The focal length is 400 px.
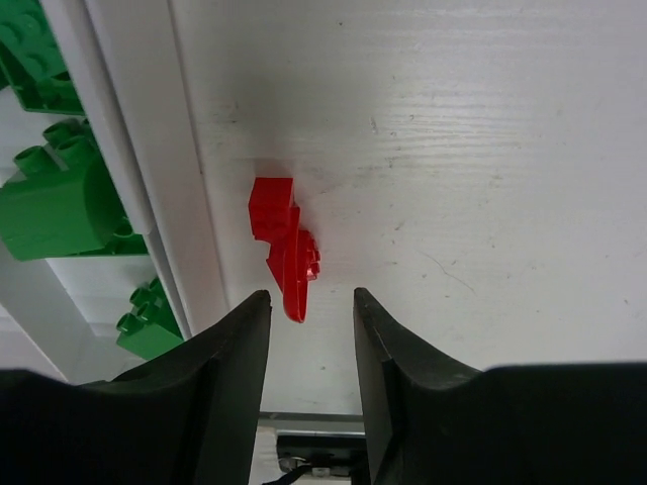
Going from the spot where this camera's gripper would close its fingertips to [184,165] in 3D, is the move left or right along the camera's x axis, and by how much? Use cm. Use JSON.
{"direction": "left", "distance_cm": 4.5}

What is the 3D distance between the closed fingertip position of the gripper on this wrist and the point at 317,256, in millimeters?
43

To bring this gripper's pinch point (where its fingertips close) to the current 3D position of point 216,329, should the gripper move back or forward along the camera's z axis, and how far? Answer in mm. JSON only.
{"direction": "back", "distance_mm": 48}

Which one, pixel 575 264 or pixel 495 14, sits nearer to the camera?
pixel 495 14

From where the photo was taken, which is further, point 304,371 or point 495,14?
point 304,371

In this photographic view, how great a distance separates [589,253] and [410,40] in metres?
0.139

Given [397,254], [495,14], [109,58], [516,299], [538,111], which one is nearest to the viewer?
[109,58]

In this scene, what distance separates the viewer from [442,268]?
0.663 ft

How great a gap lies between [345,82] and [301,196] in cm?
5.2

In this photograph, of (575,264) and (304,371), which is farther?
(304,371)

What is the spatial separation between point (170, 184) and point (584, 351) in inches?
10.46

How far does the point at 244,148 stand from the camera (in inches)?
6.11

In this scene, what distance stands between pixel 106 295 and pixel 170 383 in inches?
6.86

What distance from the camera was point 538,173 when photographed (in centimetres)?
16.2

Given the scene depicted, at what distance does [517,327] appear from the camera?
0.778 ft

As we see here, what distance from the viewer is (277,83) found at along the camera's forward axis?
138 millimetres

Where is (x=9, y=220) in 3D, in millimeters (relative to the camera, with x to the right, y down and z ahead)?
(-93, -7, 117)

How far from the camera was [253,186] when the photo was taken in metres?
0.167

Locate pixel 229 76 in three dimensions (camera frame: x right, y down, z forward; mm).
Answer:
(-33, -58, 136)

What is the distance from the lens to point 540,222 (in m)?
0.180

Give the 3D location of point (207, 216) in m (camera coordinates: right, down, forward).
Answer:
(-0.051, -0.013, 0.175)

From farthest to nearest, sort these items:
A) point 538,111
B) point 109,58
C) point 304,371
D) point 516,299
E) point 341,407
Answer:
point 341,407 > point 304,371 > point 516,299 > point 538,111 > point 109,58

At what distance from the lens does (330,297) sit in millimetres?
220

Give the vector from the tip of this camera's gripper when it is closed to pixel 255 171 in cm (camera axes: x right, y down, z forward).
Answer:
(-2.3, -4.9, 1.3)

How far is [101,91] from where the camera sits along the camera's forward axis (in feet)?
0.306

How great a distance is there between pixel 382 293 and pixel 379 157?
8.5cm

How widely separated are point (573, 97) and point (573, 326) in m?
0.152
